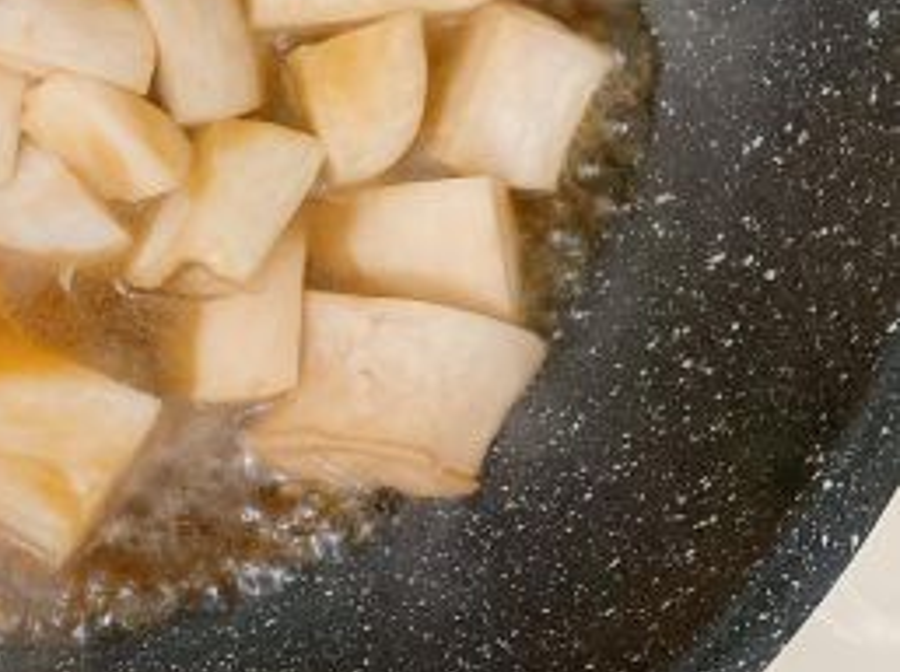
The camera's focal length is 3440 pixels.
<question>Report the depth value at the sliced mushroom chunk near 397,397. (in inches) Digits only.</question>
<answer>20.6</answer>
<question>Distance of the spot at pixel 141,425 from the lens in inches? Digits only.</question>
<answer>20.4</answer>
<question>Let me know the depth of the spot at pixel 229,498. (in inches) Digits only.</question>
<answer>20.9</answer>
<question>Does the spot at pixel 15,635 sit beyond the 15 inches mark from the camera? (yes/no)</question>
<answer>Yes.</answer>
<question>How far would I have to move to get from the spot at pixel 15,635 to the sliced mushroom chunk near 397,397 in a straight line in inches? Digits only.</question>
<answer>2.7</answer>
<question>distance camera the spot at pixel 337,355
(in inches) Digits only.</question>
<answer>20.6</answer>
